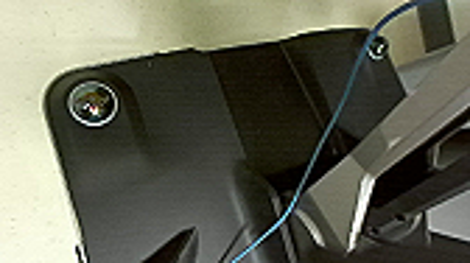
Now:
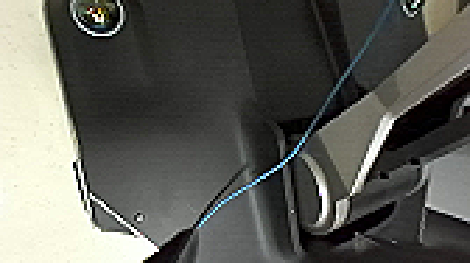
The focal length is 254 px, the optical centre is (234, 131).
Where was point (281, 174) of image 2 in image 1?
[279, 233]
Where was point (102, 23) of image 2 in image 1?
[97, 115]
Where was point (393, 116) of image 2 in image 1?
[372, 177]
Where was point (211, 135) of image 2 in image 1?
[208, 201]
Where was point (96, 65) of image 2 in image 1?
[95, 152]
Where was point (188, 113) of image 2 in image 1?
[184, 183]
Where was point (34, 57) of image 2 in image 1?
[33, 136]
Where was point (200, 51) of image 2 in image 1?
[189, 123]
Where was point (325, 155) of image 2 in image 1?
[318, 212]
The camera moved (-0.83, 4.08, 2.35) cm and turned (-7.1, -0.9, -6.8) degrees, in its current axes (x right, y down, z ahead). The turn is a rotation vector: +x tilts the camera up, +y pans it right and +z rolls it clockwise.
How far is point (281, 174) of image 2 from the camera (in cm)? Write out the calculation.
In image 1: (279, 233)
Lens distortion: small
With the camera's turn undone = (279, 233) rotated by (7.1, 0.9, 6.8) degrees = (271, 203)
Disparity in y = 203 - 174 = 29 px
Pixels from centre = 203 - 131 = 72 px
Depth = (focal length * move down - pixels from centre * move ahead) / disparity = (254 * 4.08 - 72 * 2.35) / 29 = (1036.32 - 169.2) / 29 = 867.12 / 29 = 29.9 cm
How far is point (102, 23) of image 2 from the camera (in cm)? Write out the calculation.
In image 1: (97, 115)
Lens distortion: small
With the camera's turn undone = (97, 115) rotated by (7.1, 0.9, 6.8) degrees = (104, 67)
Disparity in y = 67 - 23 = 44 px
Pixels from centre = 67 - 131 = -64 px
Depth = (focal length * move down - pixels from centre * move ahead) / disparity = (254 * 4.08 - (-64) * 2.35) / 44 = (1036.32 - (-150.4)) / 44 = 1186.72 / 44 = 27.0 cm
